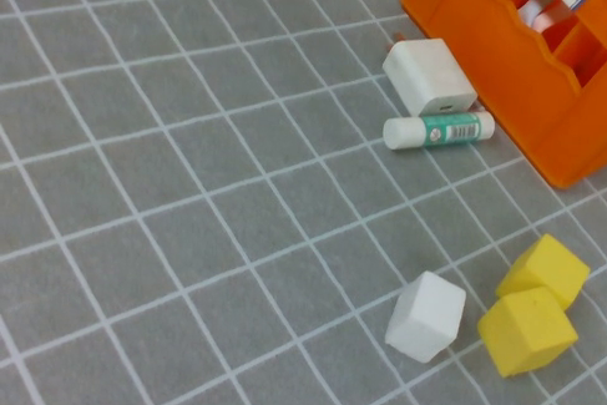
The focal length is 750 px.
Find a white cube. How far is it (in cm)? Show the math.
Pixel: (425, 318)
Endpoints: (408, 355), (445, 279)
Size in pixels = sqrt((445 - 408)^2 + (355 - 279)^2) = 85 px
True size: about 4.5 cm
Distance from the camera = focal length * true size / size in pixels = 750 * 4.5 / 85 = 39.7 cm
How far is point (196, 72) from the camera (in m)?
0.454
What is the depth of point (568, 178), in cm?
51.9
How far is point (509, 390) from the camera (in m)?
0.420
